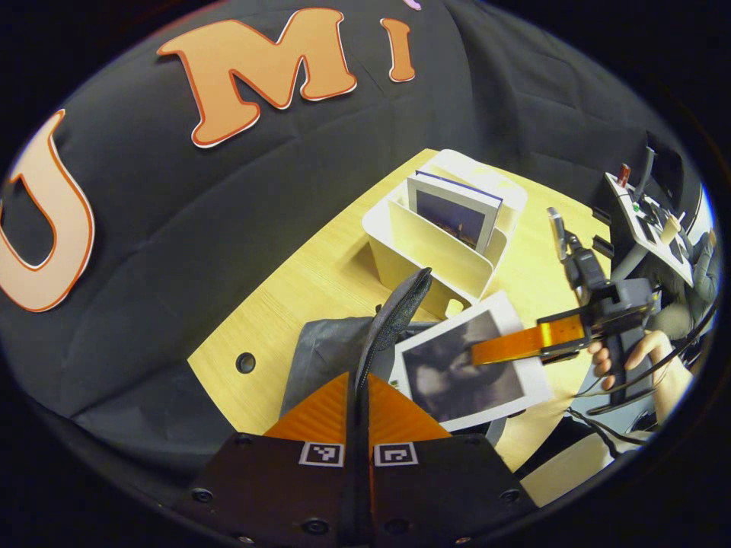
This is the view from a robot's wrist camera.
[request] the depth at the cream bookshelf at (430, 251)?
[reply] 0.467 meters
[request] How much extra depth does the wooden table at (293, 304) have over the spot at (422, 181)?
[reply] 0.171 meters
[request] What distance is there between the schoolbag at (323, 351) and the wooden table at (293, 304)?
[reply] 0.162 meters
